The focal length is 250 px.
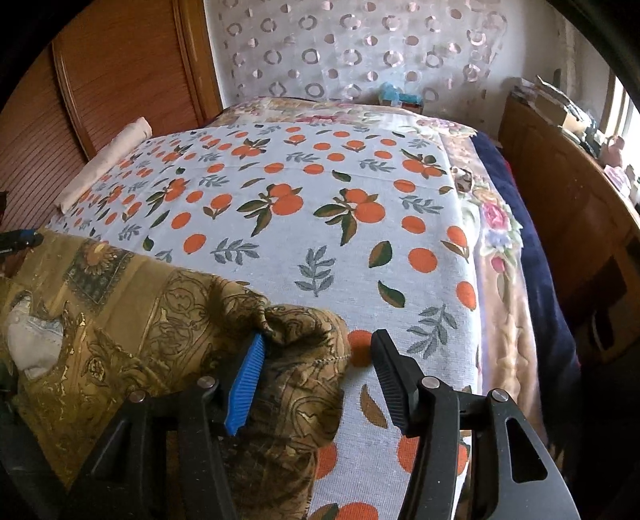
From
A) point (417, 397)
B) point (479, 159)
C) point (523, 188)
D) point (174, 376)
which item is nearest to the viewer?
point (417, 397)

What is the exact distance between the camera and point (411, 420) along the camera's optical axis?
63mm

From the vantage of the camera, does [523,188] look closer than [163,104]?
No

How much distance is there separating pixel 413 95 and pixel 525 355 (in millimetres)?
1821

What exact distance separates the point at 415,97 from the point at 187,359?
6.446ft

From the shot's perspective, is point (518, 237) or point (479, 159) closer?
point (518, 237)

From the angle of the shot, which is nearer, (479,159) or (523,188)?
(479,159)

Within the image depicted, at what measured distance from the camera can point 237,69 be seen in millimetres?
1501

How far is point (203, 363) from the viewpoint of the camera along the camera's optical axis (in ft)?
0.356

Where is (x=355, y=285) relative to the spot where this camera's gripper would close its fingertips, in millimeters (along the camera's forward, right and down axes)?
(19, 21, -30)

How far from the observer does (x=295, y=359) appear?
10.0 centimetres

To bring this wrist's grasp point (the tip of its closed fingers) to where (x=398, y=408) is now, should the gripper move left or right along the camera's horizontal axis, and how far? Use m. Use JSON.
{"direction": "right", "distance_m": 0.026}

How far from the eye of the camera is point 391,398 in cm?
8.0

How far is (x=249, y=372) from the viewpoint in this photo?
0.086 meters

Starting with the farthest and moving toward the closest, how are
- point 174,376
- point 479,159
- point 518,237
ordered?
point 479,159 → point 518,237 → point 174,376

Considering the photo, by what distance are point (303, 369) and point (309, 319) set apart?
0.022 m

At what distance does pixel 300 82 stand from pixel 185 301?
209.6 centimetres

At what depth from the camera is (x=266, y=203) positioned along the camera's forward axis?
0.658 feet

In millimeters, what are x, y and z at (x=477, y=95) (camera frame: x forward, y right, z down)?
(1189, 1183, -1331)

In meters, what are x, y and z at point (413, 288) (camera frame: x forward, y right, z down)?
(0.146, 0.058, 0.009)

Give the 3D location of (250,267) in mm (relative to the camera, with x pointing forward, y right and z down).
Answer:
(160, -45, -4)

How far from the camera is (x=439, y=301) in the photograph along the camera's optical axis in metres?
0.139

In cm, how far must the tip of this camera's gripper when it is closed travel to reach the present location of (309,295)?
3.0

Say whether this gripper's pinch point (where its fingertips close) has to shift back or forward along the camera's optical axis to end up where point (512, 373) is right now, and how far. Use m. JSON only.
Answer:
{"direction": "forward", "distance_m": 0.143}

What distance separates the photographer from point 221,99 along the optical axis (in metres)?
1.717

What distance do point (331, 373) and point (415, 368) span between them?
35mm

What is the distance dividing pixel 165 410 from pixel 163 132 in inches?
51.54
